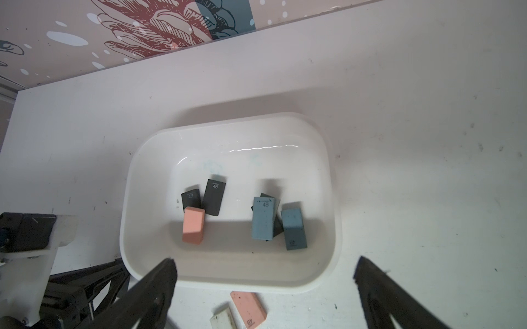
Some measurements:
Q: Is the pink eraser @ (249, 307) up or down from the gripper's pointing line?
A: down
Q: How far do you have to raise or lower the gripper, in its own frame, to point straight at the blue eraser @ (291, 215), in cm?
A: down: 6.8 centimetres
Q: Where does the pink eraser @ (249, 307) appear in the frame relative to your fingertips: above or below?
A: below
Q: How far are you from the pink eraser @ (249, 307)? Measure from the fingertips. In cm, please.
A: 16.8 centimetres
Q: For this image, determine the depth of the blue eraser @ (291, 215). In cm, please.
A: 22.8 centimetres
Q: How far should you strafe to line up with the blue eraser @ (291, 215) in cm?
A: right: 3.2 centimetres
